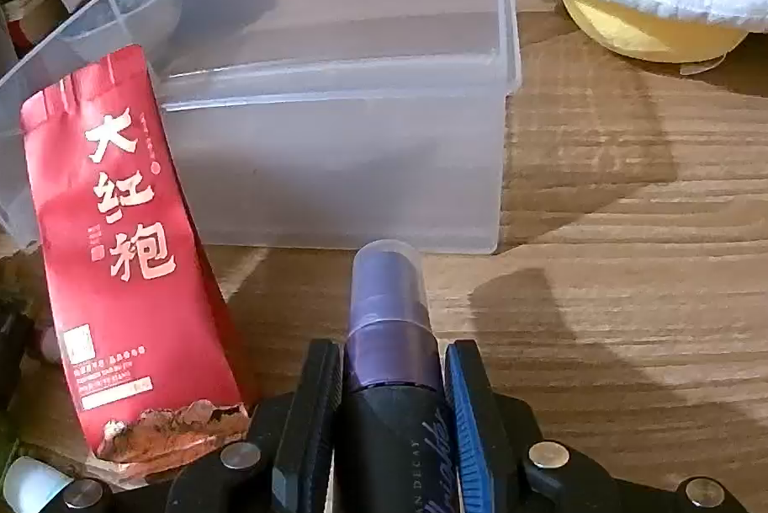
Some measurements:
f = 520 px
Q1. Judging by the image, how wide do you think the purple cap is?
A1. To fit around the purple cap, the fingers should spread 1.8 cm.

Q2. So which is further, the purple cap or the red tea packet?
A2. Of the purple cap and the red tea packet, the one sitting further away is the red tea packet.

Q3. How far apart are the purple cap at pixel (394,348) and the red tea packet at pixel (160,382) in real space, point to point?
A3. The Euclidean distance from the purple cap at pixel (394,348) to the red tea packet at pixel (160,382) measures 7.2 cm.

